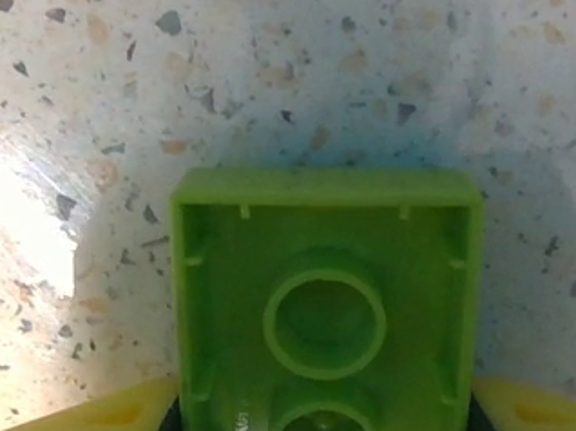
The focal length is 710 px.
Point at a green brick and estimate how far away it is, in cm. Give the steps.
Location: (328, 252)
Endpoints: (181, 374), (472, 369)
Span in the image = √((472 − 181)² + (374 − 369)²) = 291 px
Physical span ≈ 3.2 cm
Distance from the camera = focal length × physical span / span in the image = 710 × 3.2 / 291 = 7.8 cm
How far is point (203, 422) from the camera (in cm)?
8.2
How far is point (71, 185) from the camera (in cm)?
8.6
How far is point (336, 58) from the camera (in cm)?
8.1
